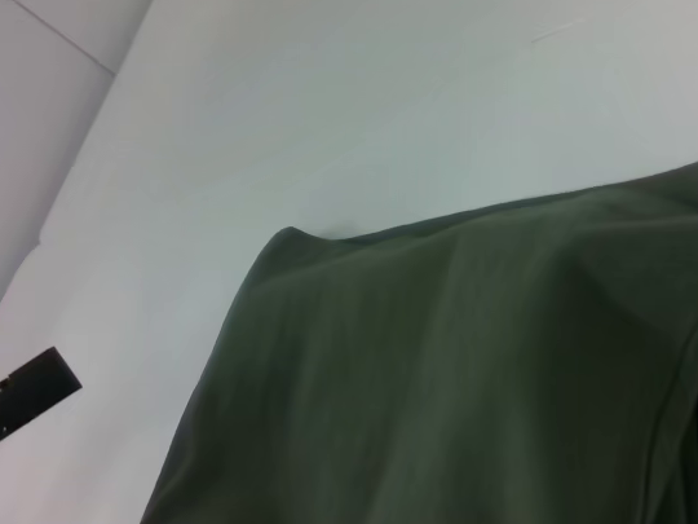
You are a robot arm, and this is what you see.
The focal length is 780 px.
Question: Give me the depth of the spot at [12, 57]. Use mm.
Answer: 850 millimetres

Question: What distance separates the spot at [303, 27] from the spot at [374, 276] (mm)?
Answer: 302 millimetres

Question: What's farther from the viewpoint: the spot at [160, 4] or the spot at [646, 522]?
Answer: The spot at [160, 4]

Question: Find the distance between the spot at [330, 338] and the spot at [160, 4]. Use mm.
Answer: 703 millimetres

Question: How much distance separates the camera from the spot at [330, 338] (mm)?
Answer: 352 millimetres

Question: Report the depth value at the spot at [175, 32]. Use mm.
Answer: 829 millimetres

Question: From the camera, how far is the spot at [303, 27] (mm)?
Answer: 588 millimetres

